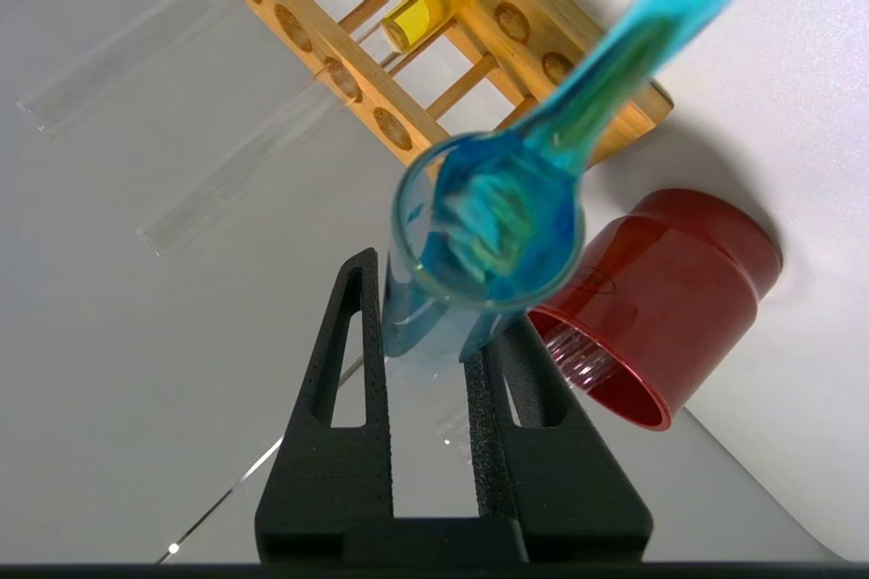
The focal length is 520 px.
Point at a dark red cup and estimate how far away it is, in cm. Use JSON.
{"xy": [649, 316], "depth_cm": 21.3}
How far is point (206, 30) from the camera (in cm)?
42.4
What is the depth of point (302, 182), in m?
0.421
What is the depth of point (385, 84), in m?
0.200
